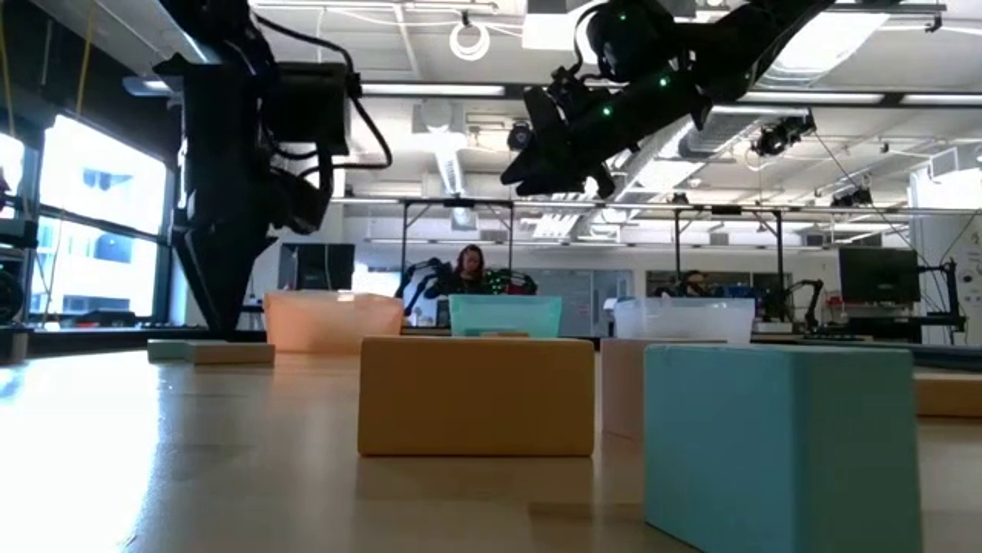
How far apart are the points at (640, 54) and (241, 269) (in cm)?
42.1
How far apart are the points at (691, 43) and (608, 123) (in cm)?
10.1
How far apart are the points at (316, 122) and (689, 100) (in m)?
0.34
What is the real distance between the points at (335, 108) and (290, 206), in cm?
10.2
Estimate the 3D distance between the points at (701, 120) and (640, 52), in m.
0.09
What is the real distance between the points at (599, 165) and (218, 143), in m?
0.36
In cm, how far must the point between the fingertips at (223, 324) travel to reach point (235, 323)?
3.1
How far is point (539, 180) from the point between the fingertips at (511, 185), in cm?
3.3
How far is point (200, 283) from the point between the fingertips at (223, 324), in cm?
4.7
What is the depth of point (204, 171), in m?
0.39
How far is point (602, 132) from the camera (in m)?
0.51
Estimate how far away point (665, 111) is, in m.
0.49
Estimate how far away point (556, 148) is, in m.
0.49
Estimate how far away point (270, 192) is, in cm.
35.1
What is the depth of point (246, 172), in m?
0.41
